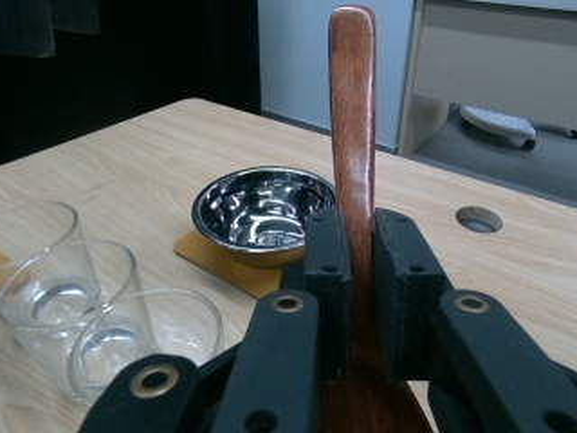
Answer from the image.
[INFO] pixel (80, 352)/pixel (289, 82) farther from lens: pixel (289, 82)
[INFO] estimated 3D distance, pixel (478, 101) to pixel (572, 172): 617 mm
[INFO] spatial distance pixel (80, 352) to pixel (289, 82): 1826 mm
[INFO] closer: pixel (150, 116) or pixel (572, 172): pixel (150, 116)
[INFO] less depth (pixel (478, 101) vs pixel (390, 161)): pixel (390, 161)
[INFO] pixel (26, 294) distance from lens: 263 mm
[INFO] 3D distance between pixel (150, 116) and pixel (26, 294): 463 mm
